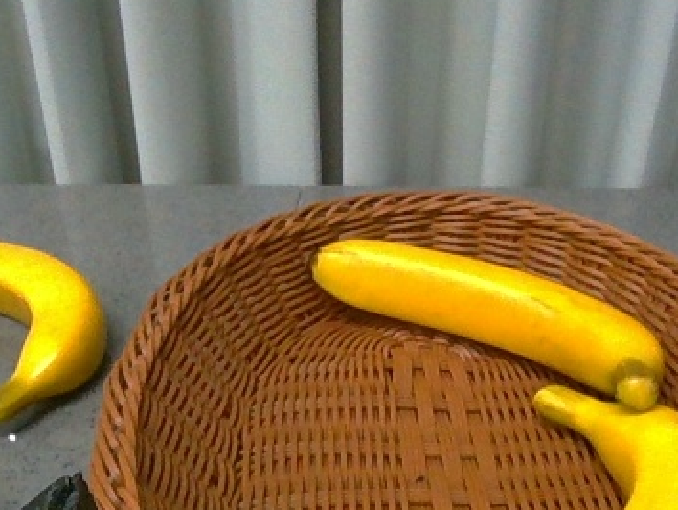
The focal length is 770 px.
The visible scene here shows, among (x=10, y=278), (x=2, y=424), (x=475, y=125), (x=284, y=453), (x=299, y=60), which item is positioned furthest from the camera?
(x=475, y=125)

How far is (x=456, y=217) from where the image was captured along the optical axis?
1.399ft

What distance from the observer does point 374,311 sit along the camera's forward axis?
0.401 meters

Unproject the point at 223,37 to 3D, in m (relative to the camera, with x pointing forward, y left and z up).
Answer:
(0.636, 0.095, 0.177)

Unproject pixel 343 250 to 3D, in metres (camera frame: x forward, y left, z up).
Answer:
(0.403, -0.002, 0.002)

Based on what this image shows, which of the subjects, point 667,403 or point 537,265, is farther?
point 537,265

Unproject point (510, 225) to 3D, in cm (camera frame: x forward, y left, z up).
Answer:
(41.8, -9.2, 1.6)

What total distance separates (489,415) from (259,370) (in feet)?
0.367

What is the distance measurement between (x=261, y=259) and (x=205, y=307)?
5.1cm

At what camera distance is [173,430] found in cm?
29.0

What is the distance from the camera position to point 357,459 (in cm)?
31.9

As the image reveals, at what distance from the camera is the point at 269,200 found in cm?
61.7

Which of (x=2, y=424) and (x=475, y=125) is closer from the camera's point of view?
(x=2, y=424)

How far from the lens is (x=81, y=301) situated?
1.307ft

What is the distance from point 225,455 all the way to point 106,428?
7.0 centimetres

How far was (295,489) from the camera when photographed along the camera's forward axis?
302 mm

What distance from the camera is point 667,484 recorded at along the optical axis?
25.3 centimetres

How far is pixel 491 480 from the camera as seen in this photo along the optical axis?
1.011 feet

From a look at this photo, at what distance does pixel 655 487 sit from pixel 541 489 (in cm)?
5.9

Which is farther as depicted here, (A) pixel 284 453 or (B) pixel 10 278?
(B) pixel 10 278

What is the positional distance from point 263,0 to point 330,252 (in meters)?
0.283

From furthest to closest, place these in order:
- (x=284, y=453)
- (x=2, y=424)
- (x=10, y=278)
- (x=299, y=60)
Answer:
1. (x=299, y=60)
2. (x=10, y=278)
3. (x=2, y=424)
4. (x=284, y=453)

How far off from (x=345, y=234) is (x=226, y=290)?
0.264ft
